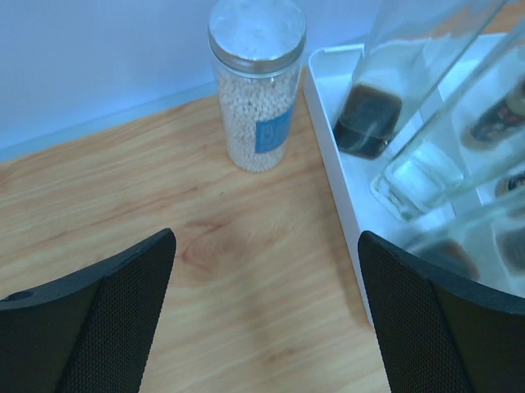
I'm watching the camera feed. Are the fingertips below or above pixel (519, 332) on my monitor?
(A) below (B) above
B
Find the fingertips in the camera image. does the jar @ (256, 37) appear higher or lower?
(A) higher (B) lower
A
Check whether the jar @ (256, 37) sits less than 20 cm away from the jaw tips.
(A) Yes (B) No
A
